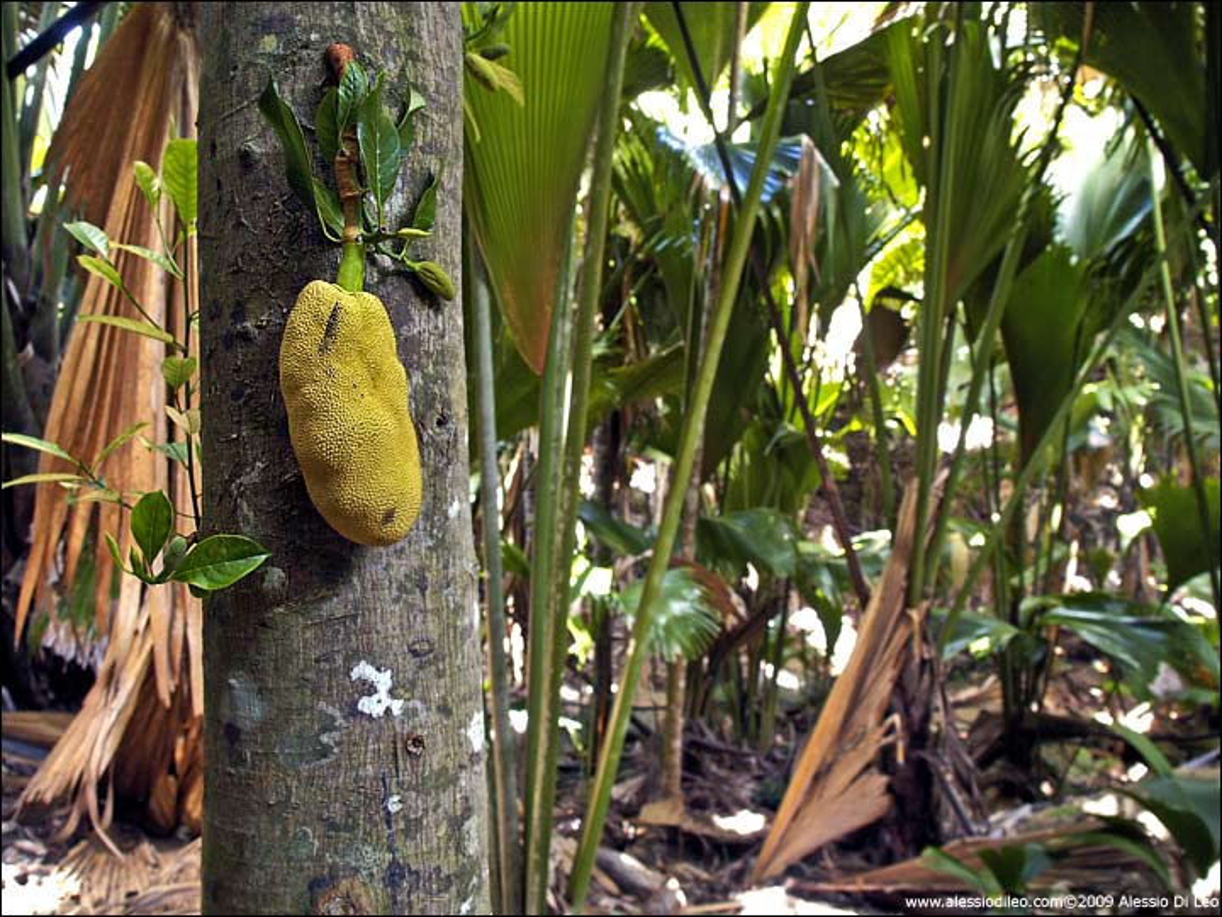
wondering how long the jackfruit is
Give it in m. -> 0.24
the small leaf cluster located at (377, 158) how wide
Give it in m. -> 0.14
The jackfruit: how wide in m? -> 0.11
how big is the fruit stem lengthwise
Give it in m. -> 0.23
The small leaf cluster located at (377, 158) — real length in m? -> 0.26
How much is the width of the fruit stem in m? -> 0.02
